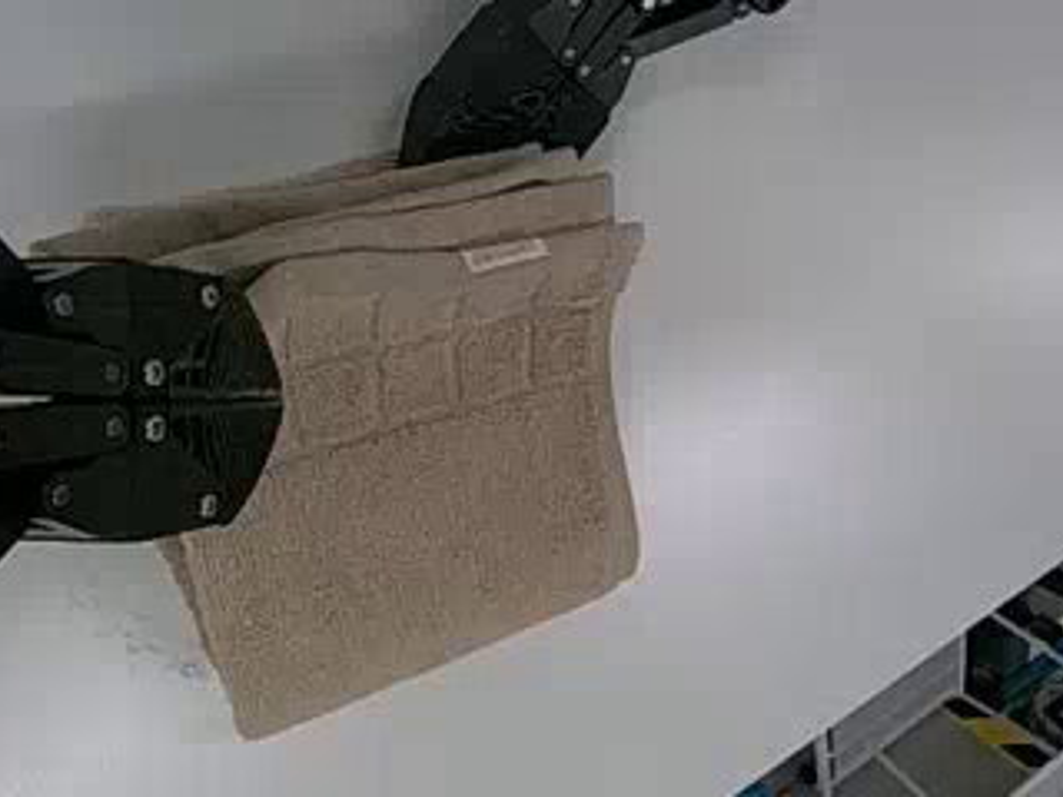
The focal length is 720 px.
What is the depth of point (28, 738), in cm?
26.8
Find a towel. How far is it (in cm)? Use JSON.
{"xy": [430, 529], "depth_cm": 26.9}
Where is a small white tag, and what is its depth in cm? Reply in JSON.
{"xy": [489, 257], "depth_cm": 23.7}
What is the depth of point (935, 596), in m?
0.507
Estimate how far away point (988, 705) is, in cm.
210.5
